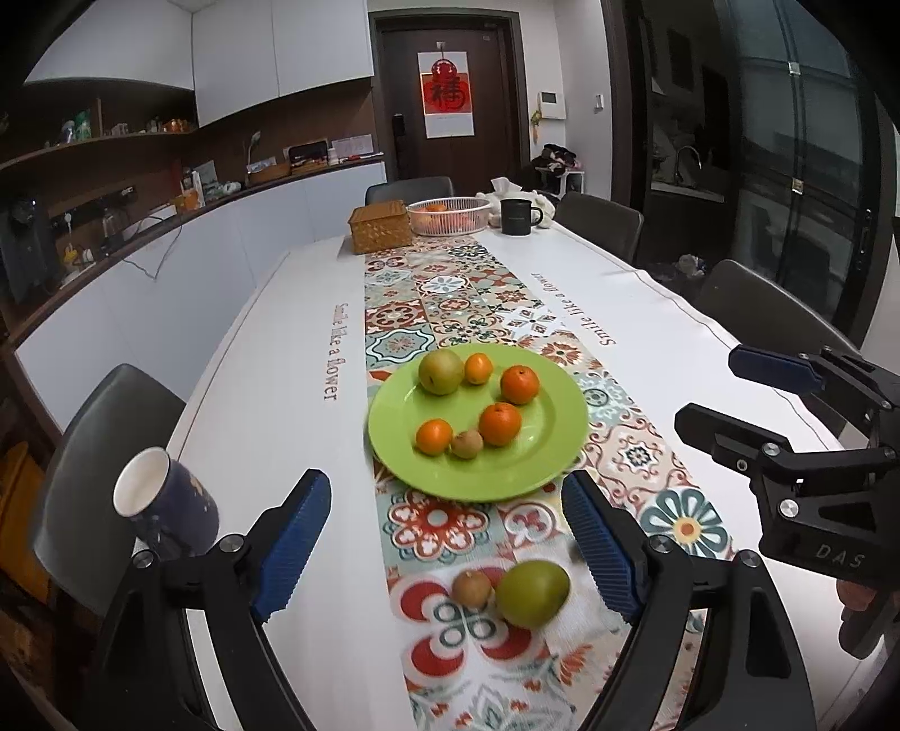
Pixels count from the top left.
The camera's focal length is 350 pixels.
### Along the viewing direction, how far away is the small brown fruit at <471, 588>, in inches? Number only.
7.8

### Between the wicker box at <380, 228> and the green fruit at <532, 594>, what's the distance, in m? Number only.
0.856

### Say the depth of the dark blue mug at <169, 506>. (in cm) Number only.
20.1

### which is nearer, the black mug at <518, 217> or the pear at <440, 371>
pear

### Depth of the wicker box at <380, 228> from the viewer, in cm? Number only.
81.7

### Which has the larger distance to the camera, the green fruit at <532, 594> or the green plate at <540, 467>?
green plate

